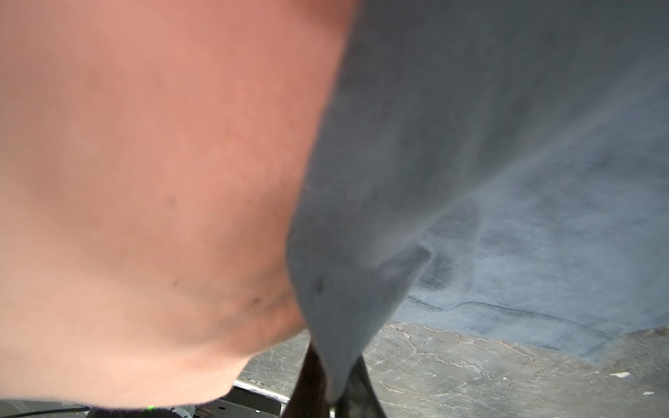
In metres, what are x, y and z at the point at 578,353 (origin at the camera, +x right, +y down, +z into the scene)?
(0.156, 0.093, 0.150)

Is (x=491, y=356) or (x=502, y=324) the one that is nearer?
(x=502, y=324)

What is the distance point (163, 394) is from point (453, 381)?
19.0 cm

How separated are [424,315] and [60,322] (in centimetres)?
14.2

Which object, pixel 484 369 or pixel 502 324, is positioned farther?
pixel 484 369

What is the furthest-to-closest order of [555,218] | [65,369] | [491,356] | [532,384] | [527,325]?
[532,384], [491,356], [527,325], [555,218], [65,369]

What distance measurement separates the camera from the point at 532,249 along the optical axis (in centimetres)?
9.9

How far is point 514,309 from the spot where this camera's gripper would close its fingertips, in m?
0.097

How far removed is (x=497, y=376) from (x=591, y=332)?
0.070 metres

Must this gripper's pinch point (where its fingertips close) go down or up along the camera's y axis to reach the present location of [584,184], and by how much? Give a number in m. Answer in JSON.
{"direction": "up", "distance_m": 0.056}

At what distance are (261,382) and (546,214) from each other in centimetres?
21.2

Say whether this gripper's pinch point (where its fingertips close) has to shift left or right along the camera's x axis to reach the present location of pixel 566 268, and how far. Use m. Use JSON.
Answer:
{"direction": "right", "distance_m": 0.103}

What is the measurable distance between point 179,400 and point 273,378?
0.373 ft

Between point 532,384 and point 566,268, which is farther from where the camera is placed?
point 532,384

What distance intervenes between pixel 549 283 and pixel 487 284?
0.027 meters

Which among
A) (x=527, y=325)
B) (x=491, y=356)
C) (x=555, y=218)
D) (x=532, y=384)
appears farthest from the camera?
(x=532, y=384)

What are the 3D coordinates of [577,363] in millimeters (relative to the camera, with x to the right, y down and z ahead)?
(165, 104, 158)

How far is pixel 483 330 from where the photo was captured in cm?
13.5

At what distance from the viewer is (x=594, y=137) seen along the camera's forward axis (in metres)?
0.076

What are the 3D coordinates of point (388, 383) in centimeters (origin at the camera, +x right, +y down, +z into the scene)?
(4.2, 13.3, 18.1)

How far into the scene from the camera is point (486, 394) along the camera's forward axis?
0.191 metres

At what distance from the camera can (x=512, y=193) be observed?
0.289 ft

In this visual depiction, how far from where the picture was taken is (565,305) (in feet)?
0.382

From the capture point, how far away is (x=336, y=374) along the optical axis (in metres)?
0.065

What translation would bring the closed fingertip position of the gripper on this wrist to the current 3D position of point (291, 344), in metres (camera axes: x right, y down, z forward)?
(-0.027, 0.037, 0.058)

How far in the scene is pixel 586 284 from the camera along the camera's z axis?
0.352 feet

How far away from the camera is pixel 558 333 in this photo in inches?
5.26
